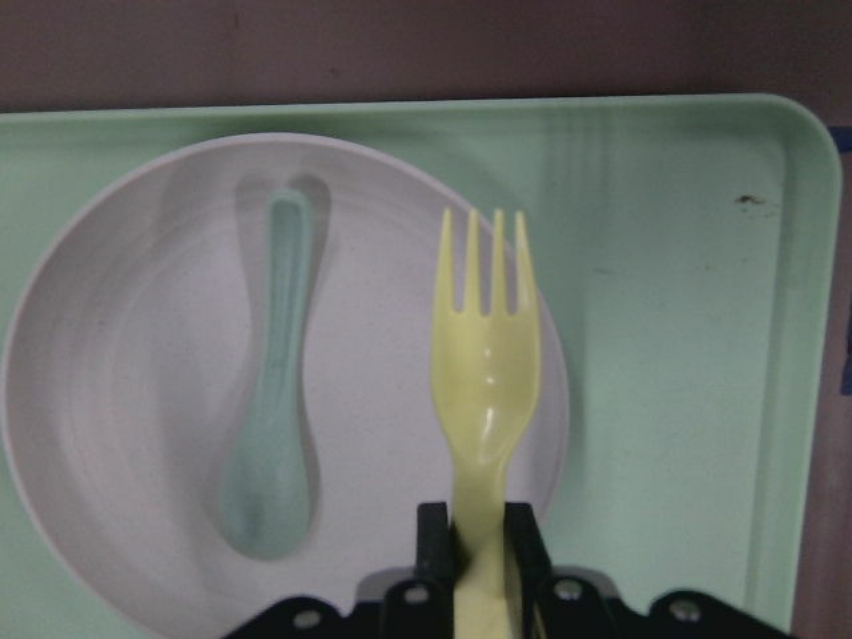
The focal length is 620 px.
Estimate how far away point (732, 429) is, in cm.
26.3
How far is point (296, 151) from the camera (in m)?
0.214
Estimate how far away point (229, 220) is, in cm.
23.3
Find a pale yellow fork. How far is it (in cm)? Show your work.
Location: (486, 352)
Opposite edges: (442, 424), (527, 424)
Apparent size = 527 - 442 = 85 px
Actual size: about 2.1 cm
Depth = focal length * actual size / apparent size = 620 * 2.1 / 85 = 15.3 cm
